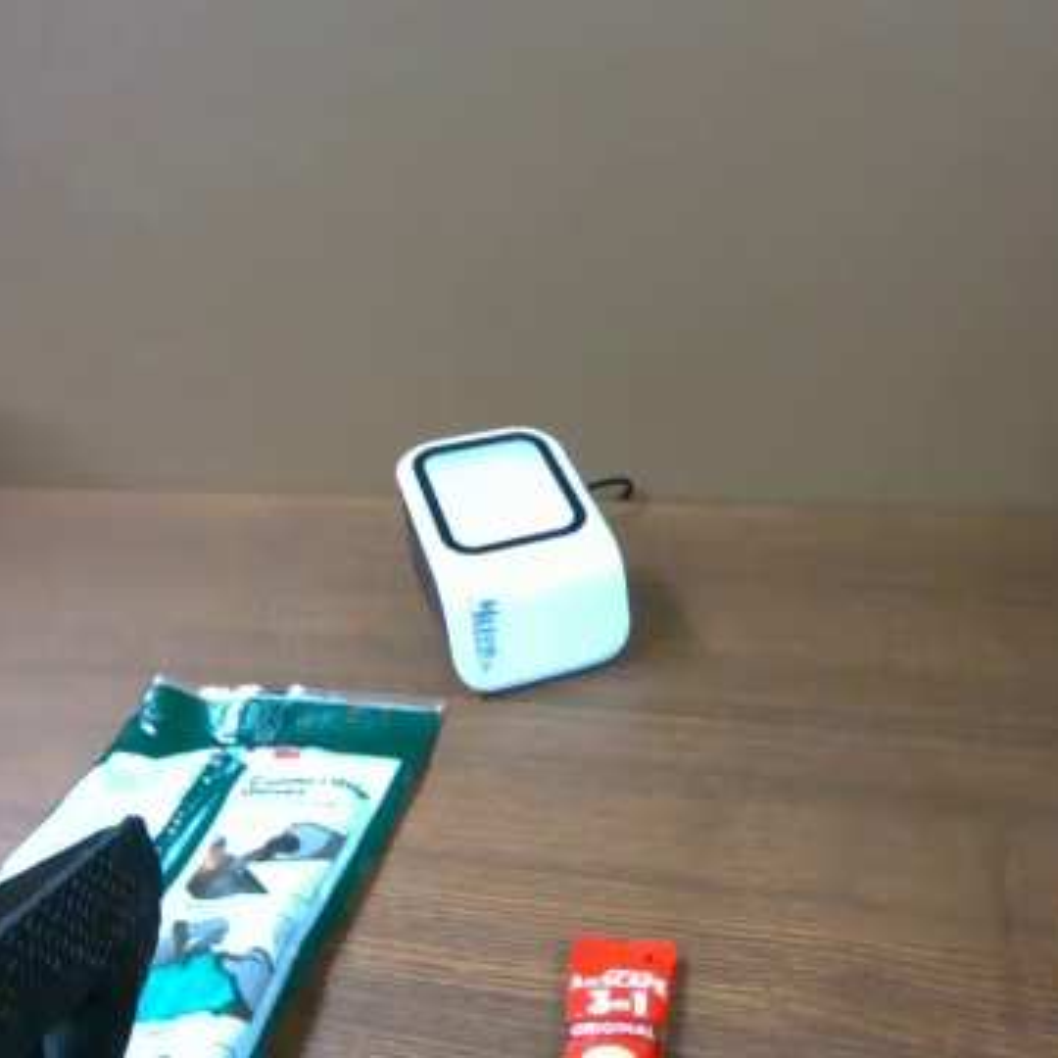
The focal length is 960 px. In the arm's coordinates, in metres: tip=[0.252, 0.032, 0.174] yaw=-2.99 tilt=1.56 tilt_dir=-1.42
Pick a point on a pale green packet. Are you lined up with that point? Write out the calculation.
Pale green packet: at (260, 774)
Spot straight below the gripper: below the picture
Error right in the picture: about -0.152 m
Error up in the picture: about 0.234 m
Picture right, in the arm's axes = (cos(yaw), sin(yaw)) = (cos(-2.99), sin(-2.99)) = (-0.989, -0.151)
Picture up, in the arm's axes = (-sin(yaw), cos(yaw)) = (0.151, -0.989)
Move = error right * picture right + error up * picture up = -0.152 * (-0.989, -0.151) + 0.234 * (0.151, -0.989) = (0.186, -0.208) m
New position = tip + move = (0.252, 0.032) + (0.186, -0.208) = (0.438, -0.176) m
Distance to move = sqrt(0.186^2 + (-0.208)^2) = 0.279 m
Lined up (within 0.02 m)? 0.279 >= 0.02, so no
